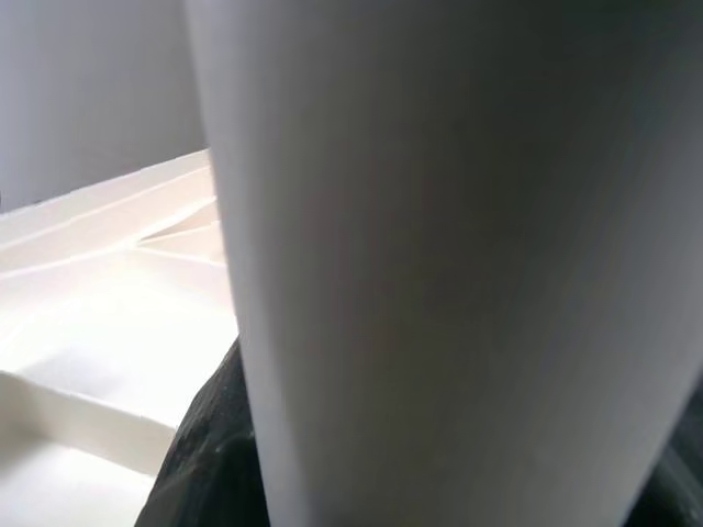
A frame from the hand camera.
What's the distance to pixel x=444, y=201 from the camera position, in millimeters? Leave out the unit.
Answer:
50
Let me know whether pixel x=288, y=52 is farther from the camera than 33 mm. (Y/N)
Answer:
Y
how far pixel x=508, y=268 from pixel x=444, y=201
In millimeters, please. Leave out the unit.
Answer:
11
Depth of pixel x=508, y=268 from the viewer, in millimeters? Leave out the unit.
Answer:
52
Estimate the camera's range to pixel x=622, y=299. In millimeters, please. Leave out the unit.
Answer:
53
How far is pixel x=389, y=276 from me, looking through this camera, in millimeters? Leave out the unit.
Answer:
53
